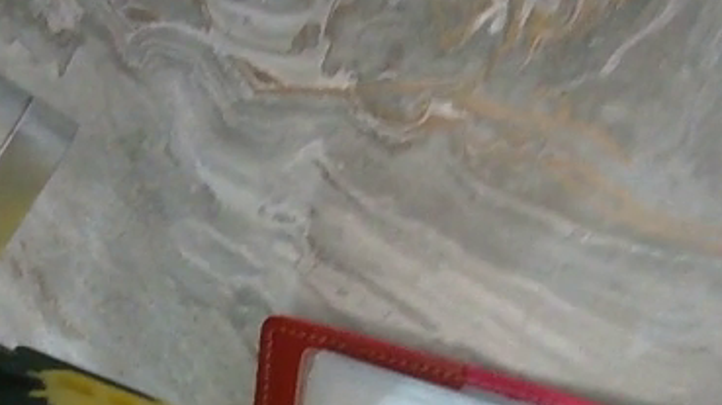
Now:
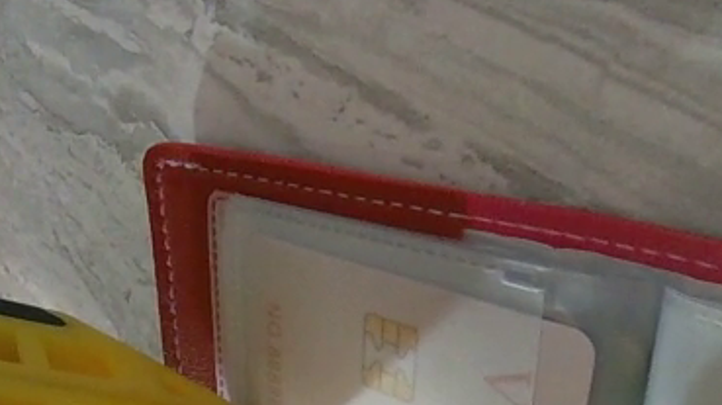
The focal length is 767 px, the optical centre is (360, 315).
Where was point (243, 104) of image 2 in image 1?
[326, 305]
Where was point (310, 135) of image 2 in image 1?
[366, 327]
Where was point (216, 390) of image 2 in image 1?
out of view
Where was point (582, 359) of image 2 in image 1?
out of view
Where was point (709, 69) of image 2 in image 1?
[576, 318]
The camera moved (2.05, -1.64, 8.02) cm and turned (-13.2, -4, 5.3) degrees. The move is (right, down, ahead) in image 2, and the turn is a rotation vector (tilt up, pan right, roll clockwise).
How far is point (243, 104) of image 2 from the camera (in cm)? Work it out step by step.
In image 1: (326, 305)
Lens distortion: small
With the camera's turn undone = (326, 305) rotated by (13.2, 4, -5.3) degrees = (370, 126)
Parallax in x = 370 - 243 = 127 px
Pixels from centre = 370 - 360 = 10 px
Depth = (focal length × move right - pixels from centre × move ahead) / parallax = (767 × 2.05 - 10 × 8.02) / 127 = (1572.35 - 80.2) / 127 = 1492.15 / 127 = 11.7 cm
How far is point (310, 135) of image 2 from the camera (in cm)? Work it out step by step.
In image 1: (366, 327)
Lens distortion: small
With the camera's turn undone = (366, 327) rotated by (13.2, 4, -5.3) degrees = (413, 144)
Parallax in x = 413 - 310 = 103 px
Pixels from centre = 413 - 360 = 53 px
Depth = (focal length × move right - pixels from centre × move ahead) / parallax = (767 × 2.05 - 53 × 8.02) / 103 = (1572.35 - 425.06) / 103 = 1147.29 / 103 = 11.1 cm
